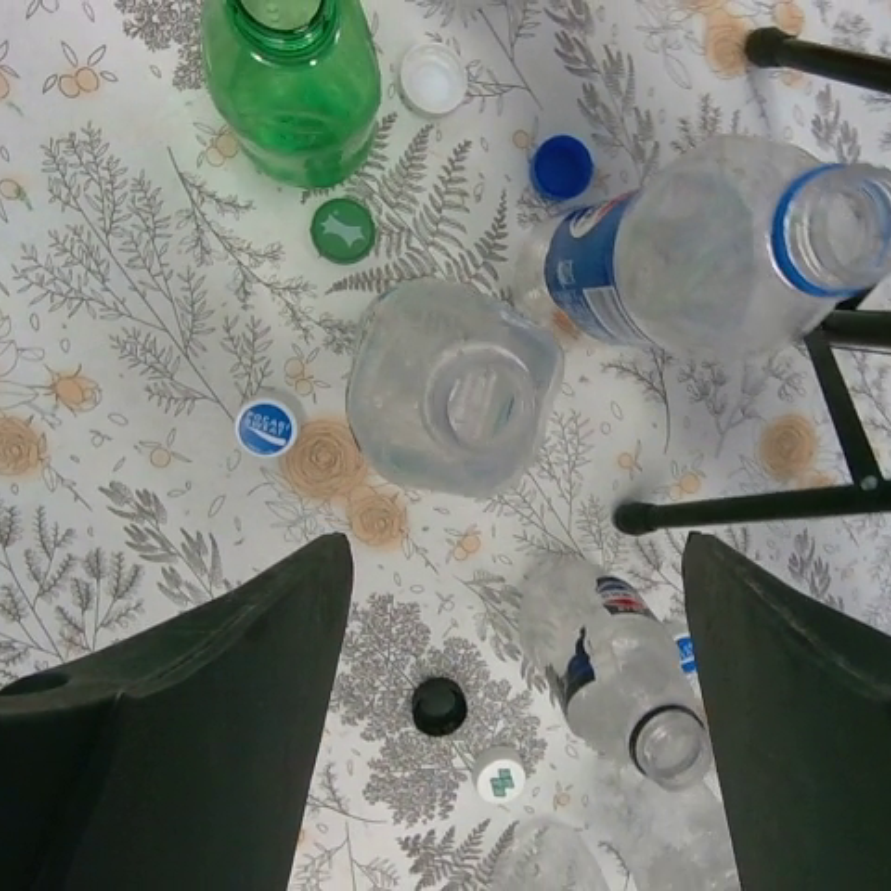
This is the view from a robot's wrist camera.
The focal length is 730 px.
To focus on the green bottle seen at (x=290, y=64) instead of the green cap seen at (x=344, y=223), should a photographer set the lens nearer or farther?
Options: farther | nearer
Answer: nearer
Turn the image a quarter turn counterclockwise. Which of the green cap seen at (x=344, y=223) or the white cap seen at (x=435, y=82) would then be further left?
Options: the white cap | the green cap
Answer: the white cap
